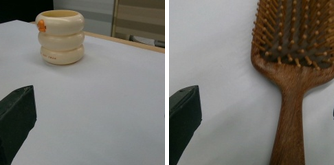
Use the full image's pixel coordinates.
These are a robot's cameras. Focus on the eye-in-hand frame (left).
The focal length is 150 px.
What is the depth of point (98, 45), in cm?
43.4
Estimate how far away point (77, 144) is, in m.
0.177
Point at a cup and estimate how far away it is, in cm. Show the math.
Pixel: (60, 36)
Opposite edges: (38, 37), (84, 37)
Apparent span = 84 − 38 = 46 px
True span ≈ 9.7 cm
Distance = focal length × true span / apparent span = 150 × 9.7 / 46 = 31.6 cm
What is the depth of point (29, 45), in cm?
42.7
